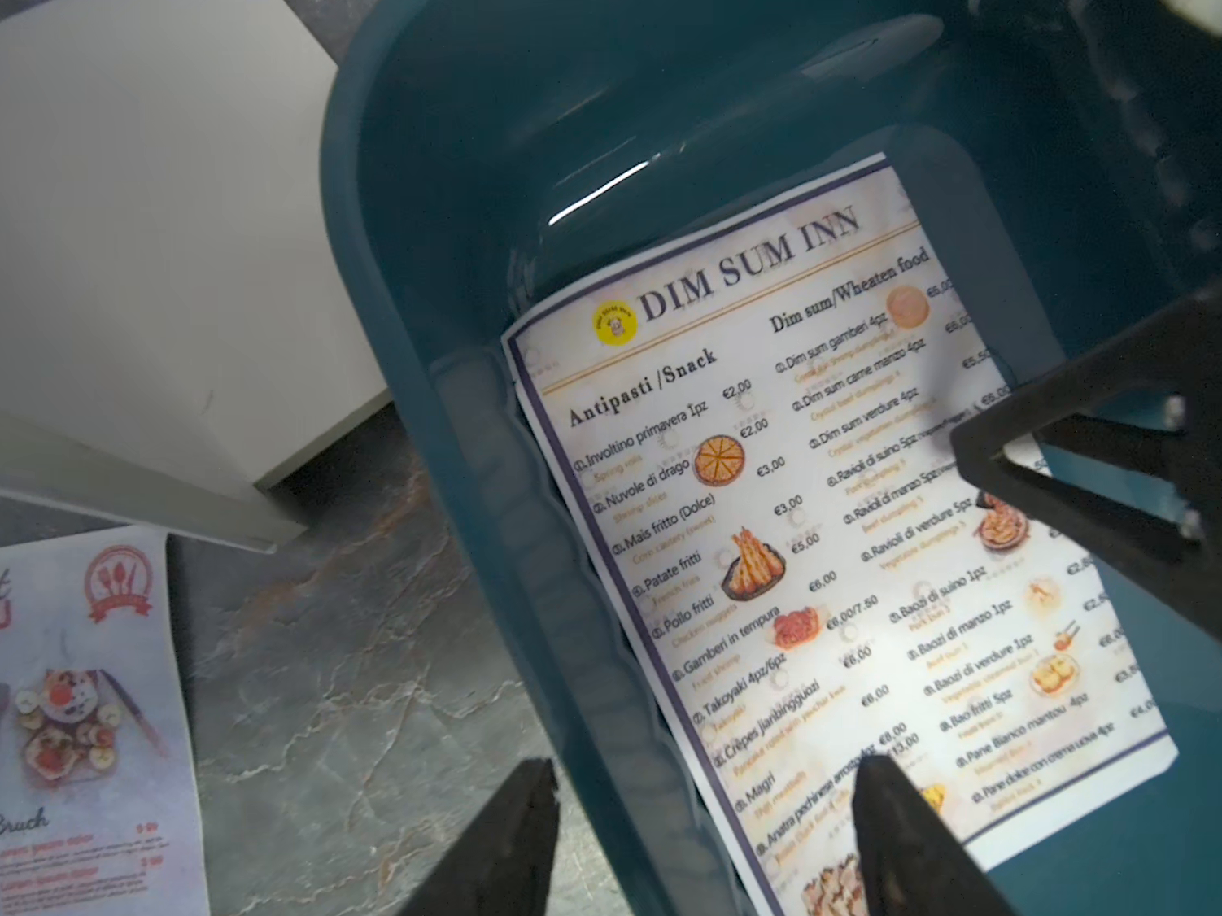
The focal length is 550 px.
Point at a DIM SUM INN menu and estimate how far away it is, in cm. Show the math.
Position in the image: (852, 611)
Edge pixels: (689, 236), (985, 866)
Span in pixels = √((985 − 689)² + (866 − 236)²) = 696 px
Actual span ≈ 20.5 cm
Depth = focal length × actual span ÷ span in pixels = 550 × 20.5 ÷ 696 = 16.2 cm
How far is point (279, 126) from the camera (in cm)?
17.8
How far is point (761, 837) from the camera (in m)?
0.168
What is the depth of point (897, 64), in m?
0.178
